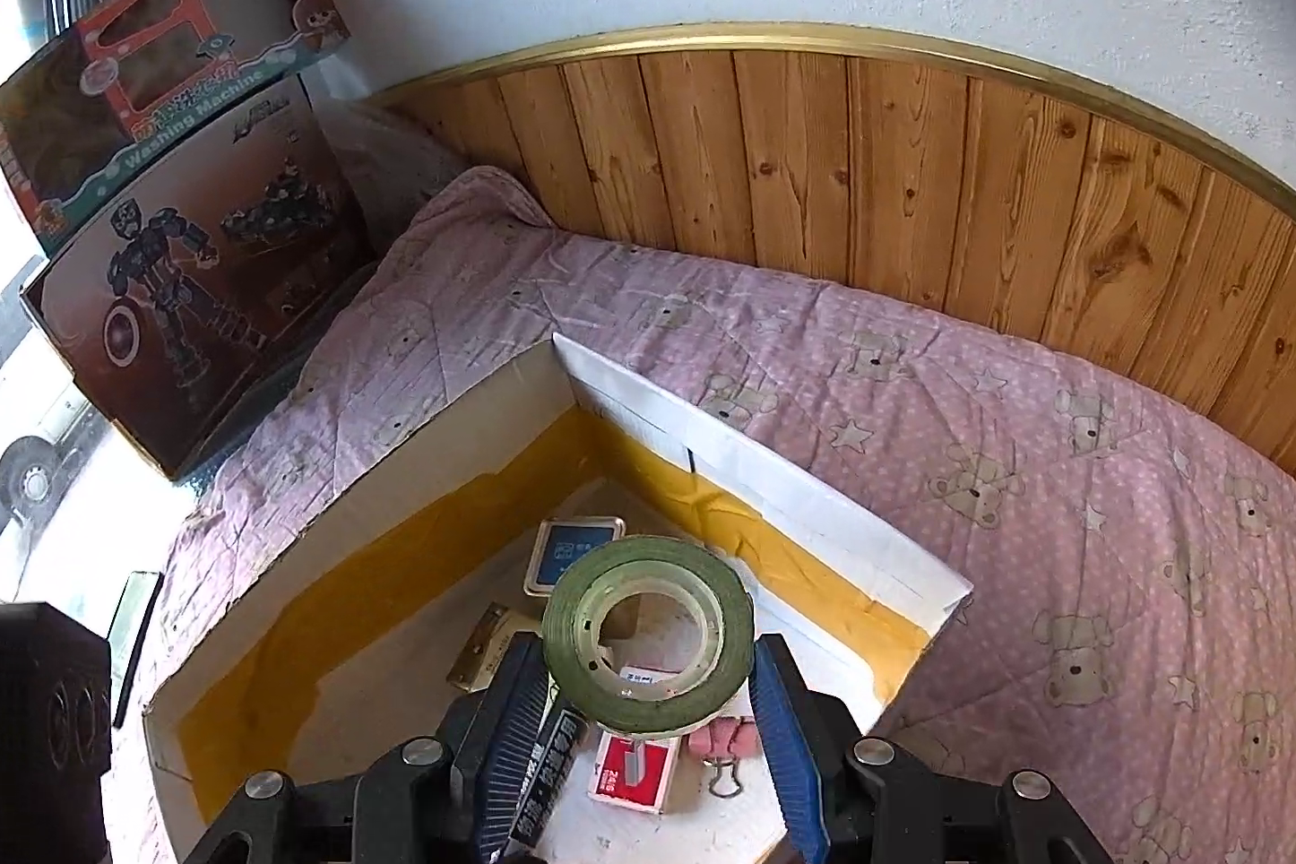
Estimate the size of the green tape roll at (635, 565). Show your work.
Physical size ≈ 4.7 cm
Opposite edges: (542, 636), (754, 636)
Apparent size = 754 - 542 = 212 px
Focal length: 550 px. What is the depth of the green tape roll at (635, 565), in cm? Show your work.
Distance = focal length * physical size / apparent size = 550 * 4.7 / 212 = 12.2 cm
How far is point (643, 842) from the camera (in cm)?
22.7
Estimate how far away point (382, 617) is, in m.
0.276
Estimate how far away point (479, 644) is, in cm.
27.6
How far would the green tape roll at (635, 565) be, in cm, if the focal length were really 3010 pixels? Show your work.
Distance = focal length * physical size / apparent size = 3010 * 4.7 / 212 = 66.7 cm
